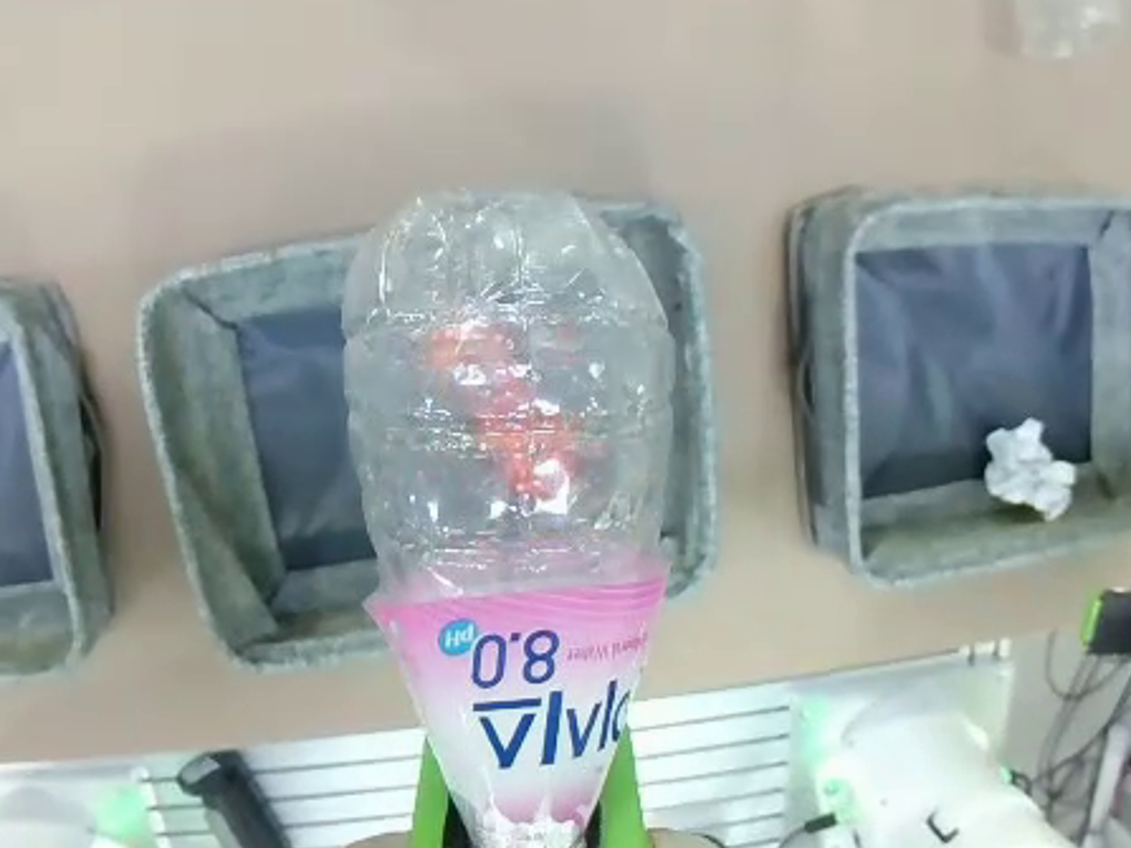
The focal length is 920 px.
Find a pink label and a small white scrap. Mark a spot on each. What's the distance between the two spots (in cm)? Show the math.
Pink label: pixel (525, 677), depth ≈ 11.1 cm
Small white scrap: pixel (1025, 474), depth ≈ 53.9 cm
Difference across the image ≈ 36.7 cm
Depth difference = 53.9 − 11.1 = 42.8 cm
Distance = √(difference across the image² + depth difference²) = √(36.7² + 42.8²) = 56.4 cm
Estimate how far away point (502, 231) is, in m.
0.114
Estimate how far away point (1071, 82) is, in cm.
48.3
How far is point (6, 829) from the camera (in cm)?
72.3
